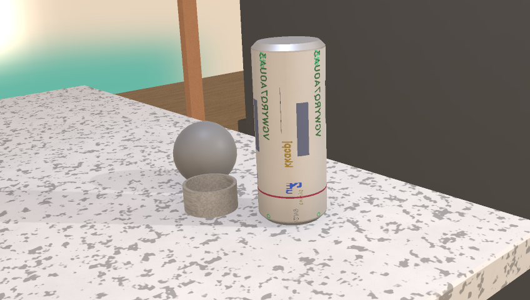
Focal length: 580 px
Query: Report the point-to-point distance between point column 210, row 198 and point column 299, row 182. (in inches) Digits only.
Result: 3
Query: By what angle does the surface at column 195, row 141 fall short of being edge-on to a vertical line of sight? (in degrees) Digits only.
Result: 39
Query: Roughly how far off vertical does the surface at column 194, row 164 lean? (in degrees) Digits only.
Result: 2
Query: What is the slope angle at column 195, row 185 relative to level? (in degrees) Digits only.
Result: 90
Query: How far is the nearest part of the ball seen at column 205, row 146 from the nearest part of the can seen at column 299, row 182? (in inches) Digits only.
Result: 2
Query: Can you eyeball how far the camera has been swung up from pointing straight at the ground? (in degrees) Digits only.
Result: 72
